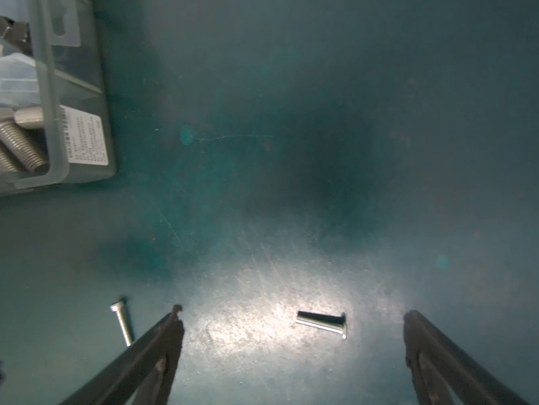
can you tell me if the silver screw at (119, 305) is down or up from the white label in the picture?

down

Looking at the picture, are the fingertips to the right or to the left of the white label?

right

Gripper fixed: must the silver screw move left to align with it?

No

